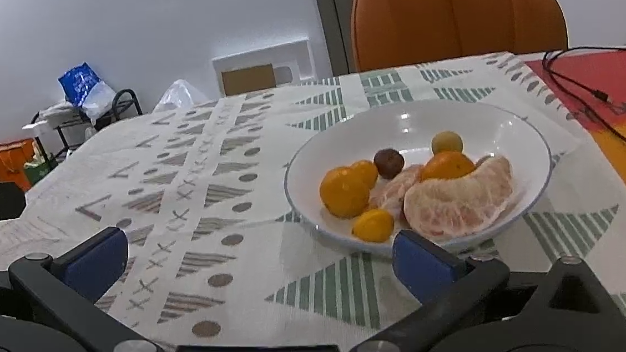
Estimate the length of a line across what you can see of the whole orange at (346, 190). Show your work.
Real span ≈ 3.4 cm
Edges: (325, 206), (362, 179)
Span in the image = √((362 - 325)² + (206 - 179)²) = 46 px
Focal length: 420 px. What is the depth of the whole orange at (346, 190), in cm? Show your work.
Depth = focal length × real span / span in the image = 420 × 3.4 / 46 = 31.0 cm
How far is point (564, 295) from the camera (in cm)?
6.7
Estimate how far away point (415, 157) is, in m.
0.353
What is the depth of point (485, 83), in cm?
45.3
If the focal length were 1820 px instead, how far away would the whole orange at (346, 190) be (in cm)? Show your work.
Depth = focal length × real span / span in the image = 1820 × 3.4 / 46 = 134.5 cm
